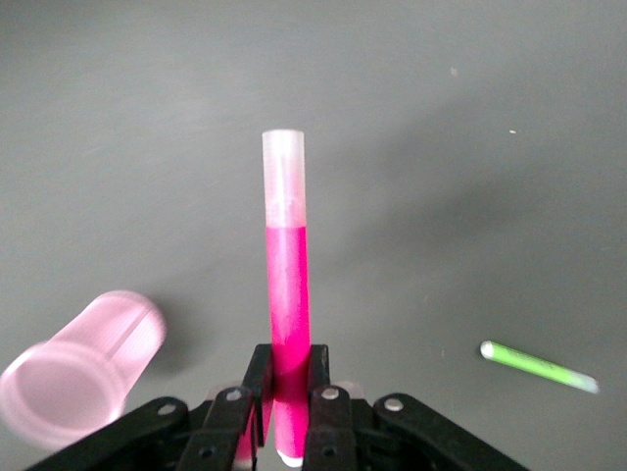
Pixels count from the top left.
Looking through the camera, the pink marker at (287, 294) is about 5.7 inches away.
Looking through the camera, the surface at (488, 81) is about 12.5 inches away.
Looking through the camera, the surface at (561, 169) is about 13.4 inches away.
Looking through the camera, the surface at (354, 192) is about 13.6 inches away.
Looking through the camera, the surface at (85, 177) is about 13.3 inches away.
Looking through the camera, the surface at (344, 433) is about 3.6 inches away.
